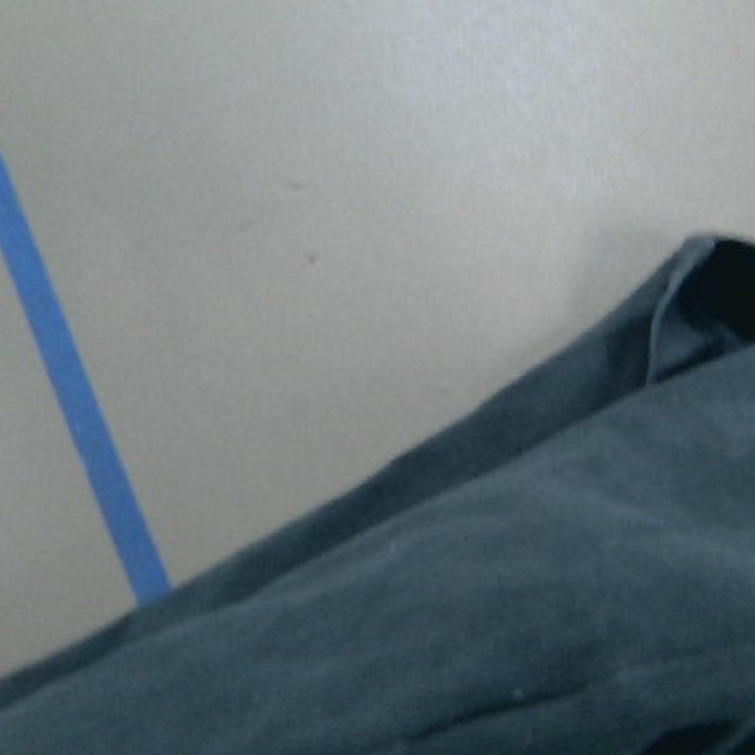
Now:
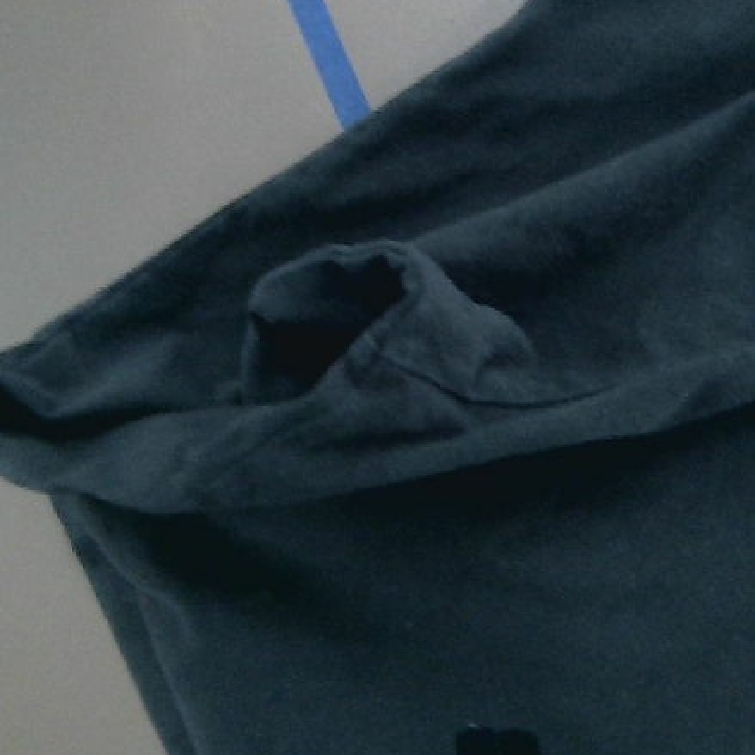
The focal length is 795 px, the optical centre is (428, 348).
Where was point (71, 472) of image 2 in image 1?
out of view
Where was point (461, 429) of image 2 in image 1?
out of view
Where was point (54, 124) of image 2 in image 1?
out of view
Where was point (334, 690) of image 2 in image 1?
out of view
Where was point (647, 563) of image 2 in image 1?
out of view
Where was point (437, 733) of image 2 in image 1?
out of view
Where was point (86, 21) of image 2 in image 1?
out of view
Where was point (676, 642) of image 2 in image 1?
out of view
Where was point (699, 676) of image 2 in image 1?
out of view
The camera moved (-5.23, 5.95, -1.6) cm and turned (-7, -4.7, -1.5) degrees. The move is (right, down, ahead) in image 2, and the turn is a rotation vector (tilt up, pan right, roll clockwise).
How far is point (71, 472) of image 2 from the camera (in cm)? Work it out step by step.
Same point in image 1: out of view, so can't triangulate
Depth ≈ 21.2 cm
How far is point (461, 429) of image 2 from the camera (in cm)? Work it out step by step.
Same point in image 1: out of view, so can't triangulate
Depth ≈ 20.1 cm
